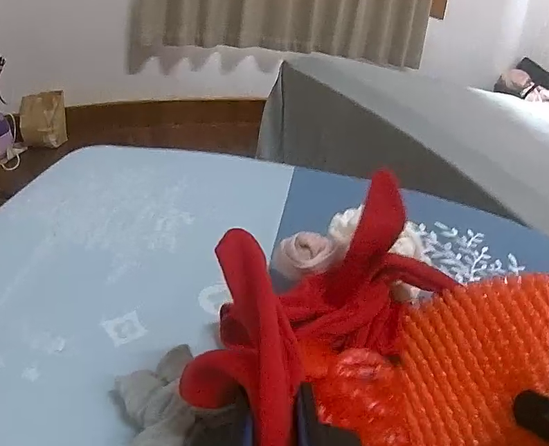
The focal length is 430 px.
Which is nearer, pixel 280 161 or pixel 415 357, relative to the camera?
pixel 415 357

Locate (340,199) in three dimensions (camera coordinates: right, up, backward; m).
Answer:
(0.066, 0.024, -0.430)

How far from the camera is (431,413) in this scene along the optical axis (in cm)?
18.7

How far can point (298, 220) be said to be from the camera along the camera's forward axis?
1.269 ft

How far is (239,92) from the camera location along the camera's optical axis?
7.155ft

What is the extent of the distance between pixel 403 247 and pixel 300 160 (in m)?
1.31

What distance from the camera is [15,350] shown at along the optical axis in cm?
21.9

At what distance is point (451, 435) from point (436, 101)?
1.30 metres

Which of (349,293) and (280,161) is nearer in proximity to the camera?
(349,293)

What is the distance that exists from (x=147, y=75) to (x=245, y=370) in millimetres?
2128

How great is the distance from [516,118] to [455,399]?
1.65 m

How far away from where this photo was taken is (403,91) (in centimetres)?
131.5

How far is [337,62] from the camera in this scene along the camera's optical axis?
156.7 centimetres

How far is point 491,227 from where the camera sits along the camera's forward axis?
437 millimetres

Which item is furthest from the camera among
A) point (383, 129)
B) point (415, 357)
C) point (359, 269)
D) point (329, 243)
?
point (383, 129)

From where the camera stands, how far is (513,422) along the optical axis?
162mm

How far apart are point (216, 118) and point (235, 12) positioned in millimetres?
581

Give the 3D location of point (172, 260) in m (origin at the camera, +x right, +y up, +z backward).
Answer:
(-0.077, -0.027, -0.315)

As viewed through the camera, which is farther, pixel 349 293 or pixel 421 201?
pixel 421 201

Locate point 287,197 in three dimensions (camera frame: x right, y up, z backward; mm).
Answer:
(13, 26, -421)

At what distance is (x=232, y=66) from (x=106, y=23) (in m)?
0.68

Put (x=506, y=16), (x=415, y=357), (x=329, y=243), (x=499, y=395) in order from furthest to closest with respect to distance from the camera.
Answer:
(x=506, y=16)
(x=329, y=243)
(x=415, y=357)
(x=499, y=395)

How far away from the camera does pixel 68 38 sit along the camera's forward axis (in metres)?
1.74
